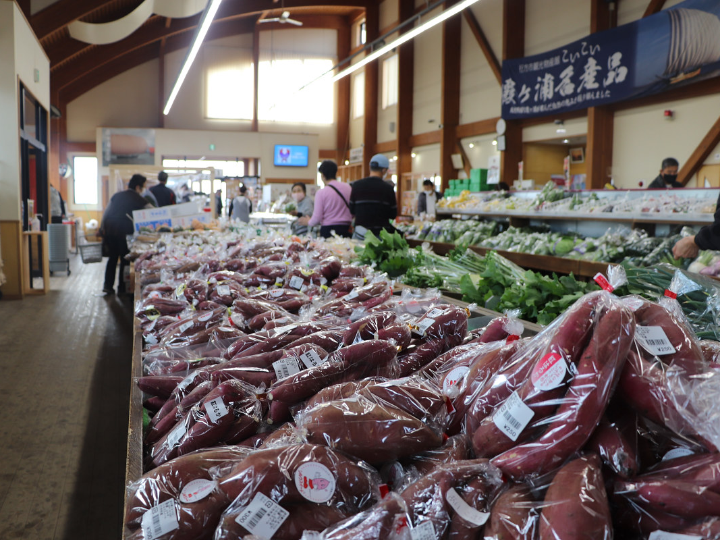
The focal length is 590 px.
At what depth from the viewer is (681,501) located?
0.74 meters

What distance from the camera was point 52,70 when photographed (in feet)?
43.2

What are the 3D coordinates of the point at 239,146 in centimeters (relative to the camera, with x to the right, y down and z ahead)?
(-336, -342, 1645)

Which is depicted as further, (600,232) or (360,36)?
(360,36)

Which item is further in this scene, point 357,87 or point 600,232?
point 357,87

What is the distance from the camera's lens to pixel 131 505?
95 centimetres

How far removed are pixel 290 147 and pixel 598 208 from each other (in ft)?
40.0

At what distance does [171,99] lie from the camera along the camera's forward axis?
12679 millimetres

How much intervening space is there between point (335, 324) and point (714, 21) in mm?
7192

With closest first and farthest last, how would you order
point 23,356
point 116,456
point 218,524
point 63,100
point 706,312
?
point 218,524 < point 706,312 < point 116,456 < point 23,356 < point 63,100

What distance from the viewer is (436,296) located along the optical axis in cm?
204

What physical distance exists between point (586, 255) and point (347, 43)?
46.5 ft

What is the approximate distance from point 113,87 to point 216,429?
17.4 meters

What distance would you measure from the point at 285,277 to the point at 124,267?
554cm

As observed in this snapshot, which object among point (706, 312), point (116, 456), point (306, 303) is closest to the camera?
point (706, 312)

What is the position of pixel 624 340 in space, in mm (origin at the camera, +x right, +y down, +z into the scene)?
(395, 105, 897)

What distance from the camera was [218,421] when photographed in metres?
1.16

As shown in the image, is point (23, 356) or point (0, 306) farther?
point (0, 306)

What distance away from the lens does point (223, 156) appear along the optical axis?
16.5 metres

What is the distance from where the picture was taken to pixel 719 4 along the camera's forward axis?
6.77 m

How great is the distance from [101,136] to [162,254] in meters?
12.9

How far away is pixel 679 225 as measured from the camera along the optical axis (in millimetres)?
4863

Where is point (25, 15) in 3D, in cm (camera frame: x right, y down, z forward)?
(-413, -314, 725)
